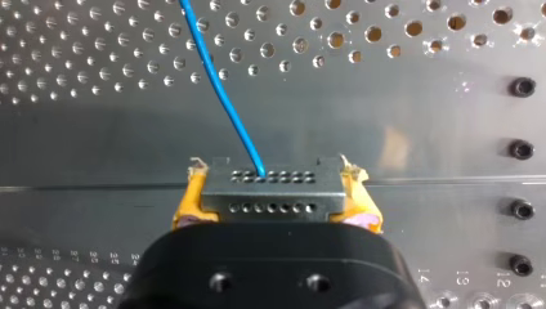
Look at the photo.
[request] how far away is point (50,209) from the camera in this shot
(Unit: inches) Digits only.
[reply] 12.3
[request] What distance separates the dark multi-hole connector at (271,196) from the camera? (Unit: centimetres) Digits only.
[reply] 11.1
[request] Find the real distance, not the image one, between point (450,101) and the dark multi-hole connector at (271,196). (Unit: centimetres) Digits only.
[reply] 13.4
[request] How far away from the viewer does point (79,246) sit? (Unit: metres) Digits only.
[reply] 0.309
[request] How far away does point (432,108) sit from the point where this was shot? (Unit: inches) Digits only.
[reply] 8.0
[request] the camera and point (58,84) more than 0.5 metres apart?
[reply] No.
